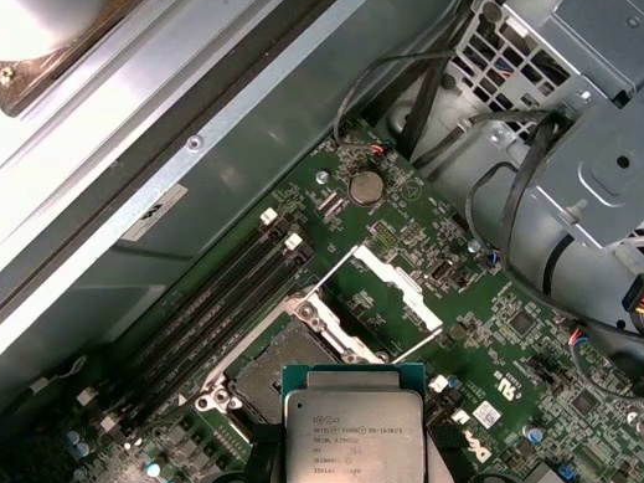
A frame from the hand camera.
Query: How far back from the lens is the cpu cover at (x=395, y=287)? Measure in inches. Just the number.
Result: 11.7
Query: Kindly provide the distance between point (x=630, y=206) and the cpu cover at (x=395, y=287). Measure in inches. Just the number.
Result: 5.1
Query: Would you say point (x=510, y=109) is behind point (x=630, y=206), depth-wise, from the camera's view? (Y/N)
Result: Y
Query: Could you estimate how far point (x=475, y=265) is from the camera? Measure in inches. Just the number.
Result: 11.7
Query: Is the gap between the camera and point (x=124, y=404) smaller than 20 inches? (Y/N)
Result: Y
